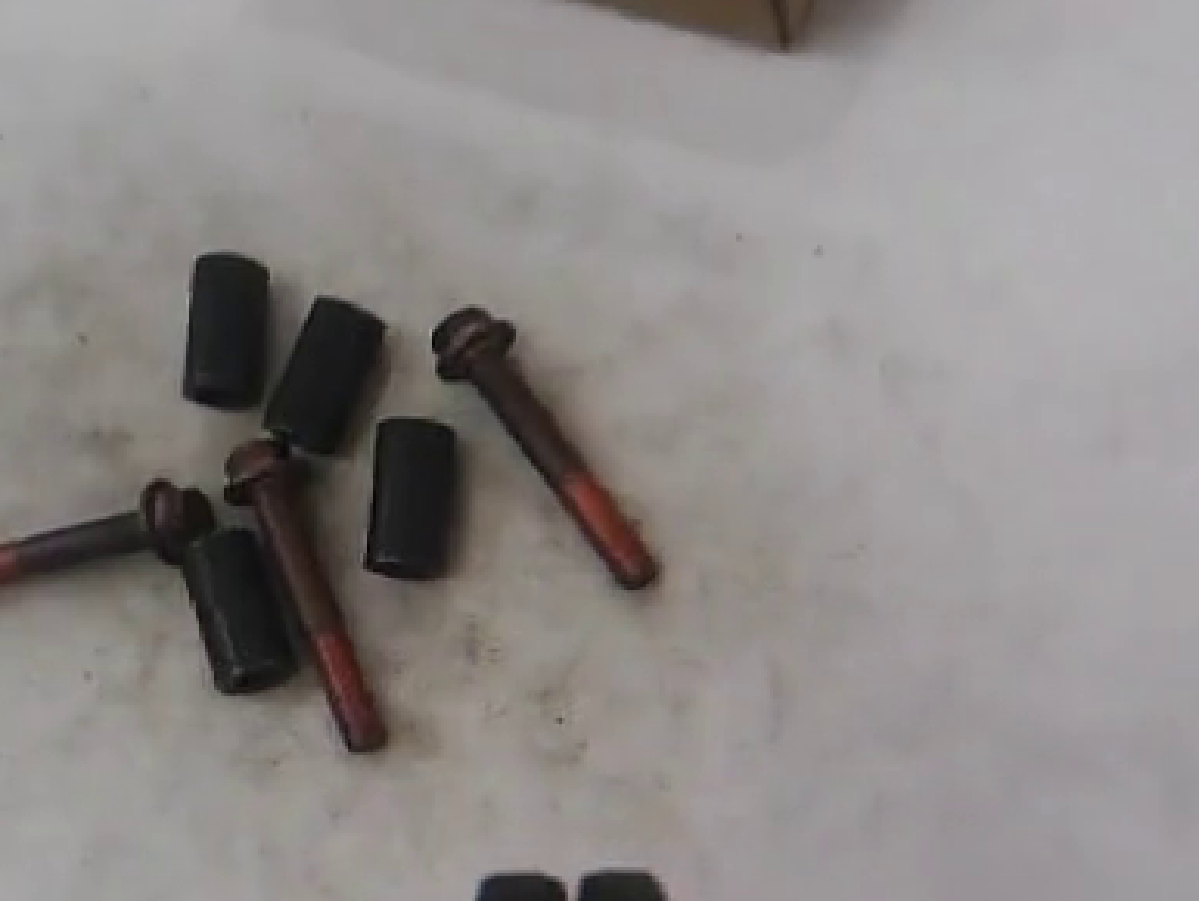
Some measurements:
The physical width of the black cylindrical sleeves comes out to 0.8 inches.
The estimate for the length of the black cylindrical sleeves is 1.4 inches.
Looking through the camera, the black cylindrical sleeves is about 13.0 inches away.
